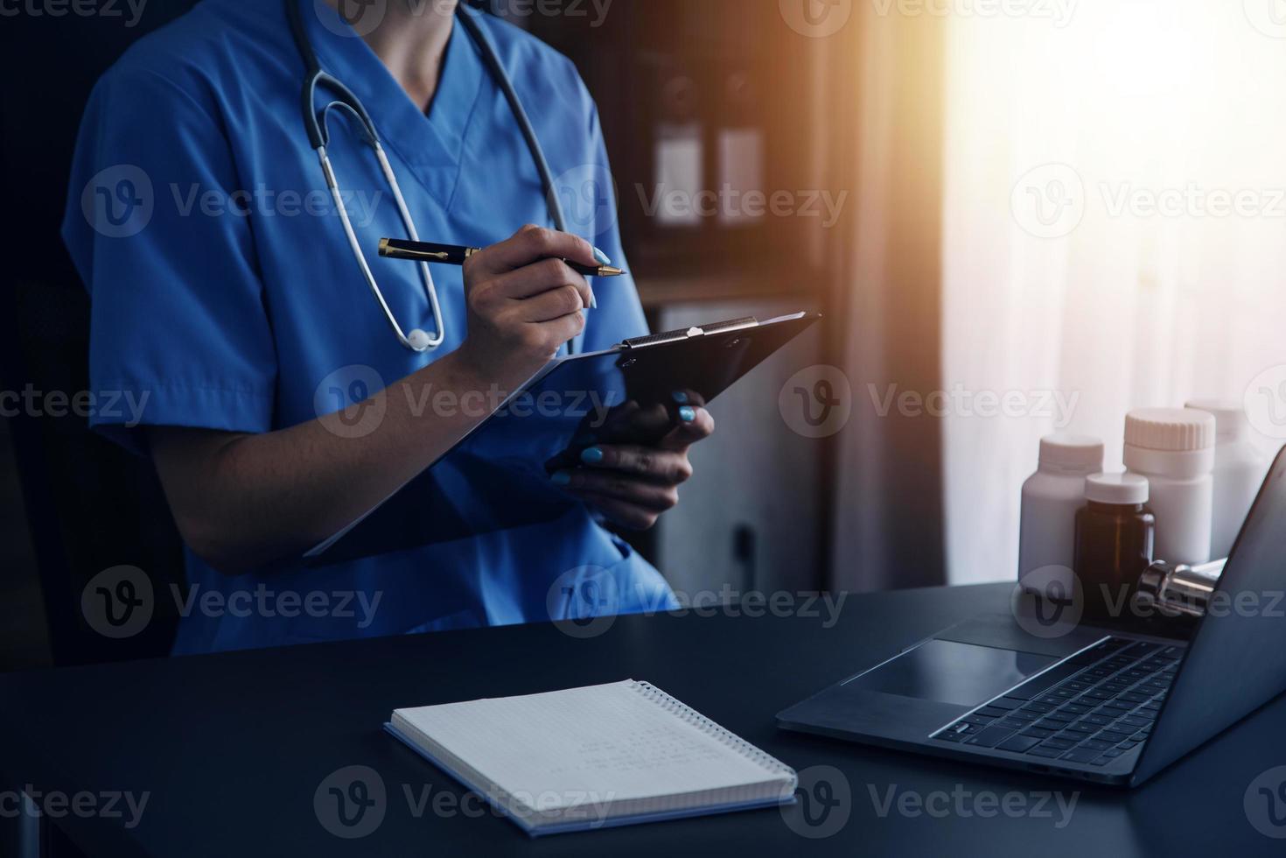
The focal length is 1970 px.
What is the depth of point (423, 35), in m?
1.413
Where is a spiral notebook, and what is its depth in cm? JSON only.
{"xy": [593, 756], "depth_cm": 93.4}
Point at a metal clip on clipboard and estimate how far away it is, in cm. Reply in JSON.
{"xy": [689, 334], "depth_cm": 115.3}
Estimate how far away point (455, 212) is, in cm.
140.5
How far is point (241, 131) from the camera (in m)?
1.293
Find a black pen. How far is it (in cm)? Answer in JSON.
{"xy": [464, 254], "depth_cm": 121.1}
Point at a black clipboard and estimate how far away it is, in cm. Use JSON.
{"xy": [553, 436], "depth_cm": 121.9}
